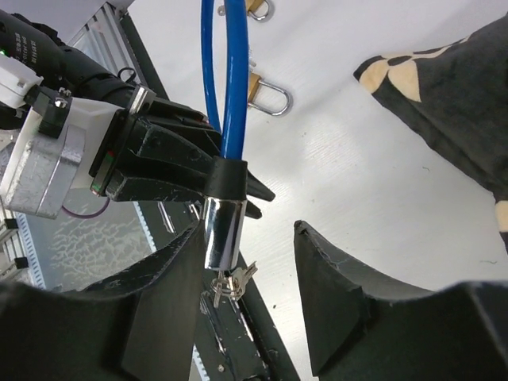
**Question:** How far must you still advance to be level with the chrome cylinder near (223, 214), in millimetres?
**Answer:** 10 mm

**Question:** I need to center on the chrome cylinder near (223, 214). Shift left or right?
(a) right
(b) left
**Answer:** b

